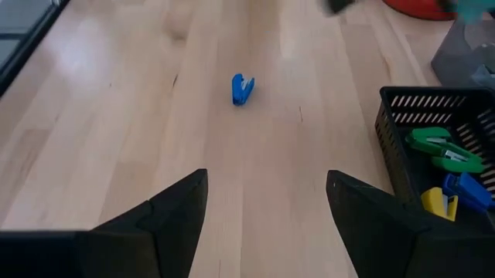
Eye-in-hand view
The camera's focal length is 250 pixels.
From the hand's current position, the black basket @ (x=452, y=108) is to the right.
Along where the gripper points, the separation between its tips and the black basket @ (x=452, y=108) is 16 centimetres.
